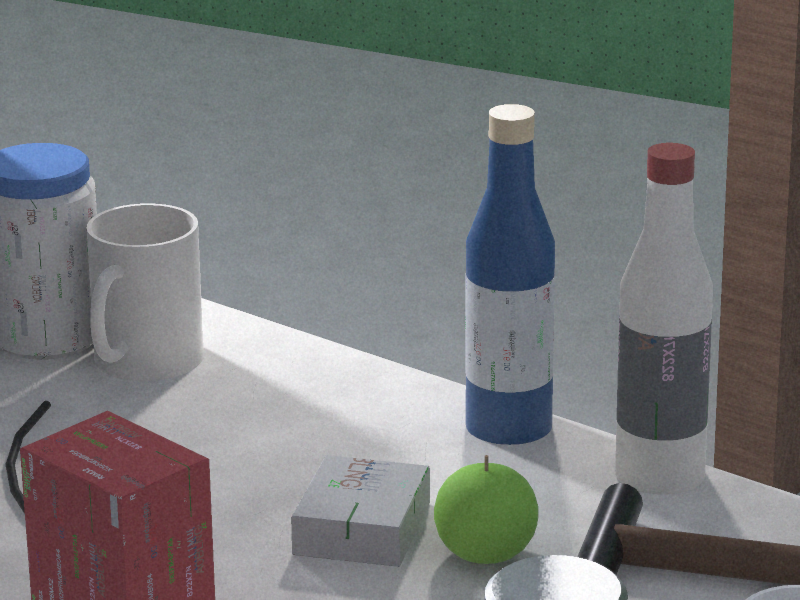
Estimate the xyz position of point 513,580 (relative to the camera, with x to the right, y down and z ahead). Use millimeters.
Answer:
(68, 168, 1630)

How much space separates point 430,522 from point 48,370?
35.8 cm

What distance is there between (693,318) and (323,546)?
27.8 cm

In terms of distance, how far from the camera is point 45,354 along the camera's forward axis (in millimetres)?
1986

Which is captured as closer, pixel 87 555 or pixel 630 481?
pixel 87 555

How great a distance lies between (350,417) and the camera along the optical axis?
1.90 metres

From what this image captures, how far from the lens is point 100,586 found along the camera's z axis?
1504 mm

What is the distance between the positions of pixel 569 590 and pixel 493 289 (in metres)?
0.27

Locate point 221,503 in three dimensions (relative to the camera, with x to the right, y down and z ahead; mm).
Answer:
(-117, 134, 1793)

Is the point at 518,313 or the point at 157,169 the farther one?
the point at 157,169

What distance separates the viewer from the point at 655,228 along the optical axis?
1739mm

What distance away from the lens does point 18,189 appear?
1.94 meters

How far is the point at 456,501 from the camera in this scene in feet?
5.55

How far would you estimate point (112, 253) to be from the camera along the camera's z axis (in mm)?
1923

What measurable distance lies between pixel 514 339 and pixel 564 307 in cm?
247.7

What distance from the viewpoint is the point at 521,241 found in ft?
5.93

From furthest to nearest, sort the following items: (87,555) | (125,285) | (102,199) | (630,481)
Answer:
(102,199) → (125,285) → (630,481) → (87,555)
